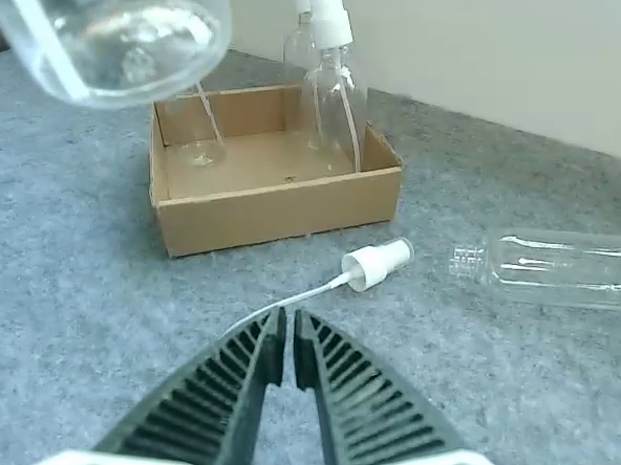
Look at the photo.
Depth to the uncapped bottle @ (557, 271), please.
0.279 meters

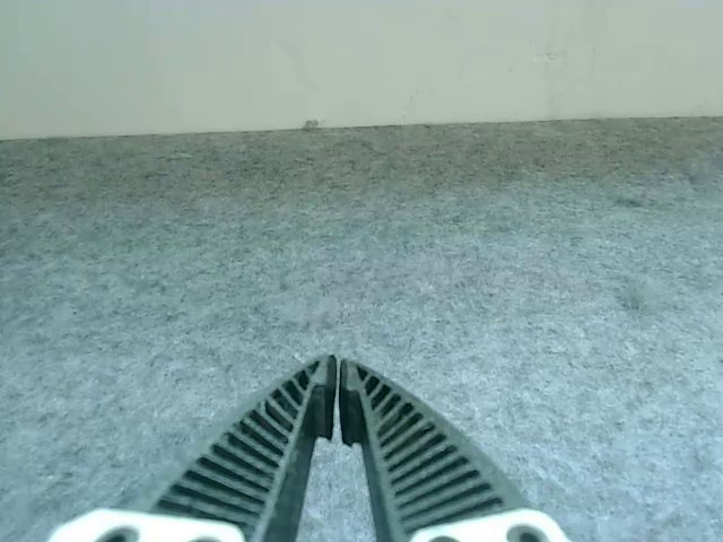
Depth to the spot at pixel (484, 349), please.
0.247 meters

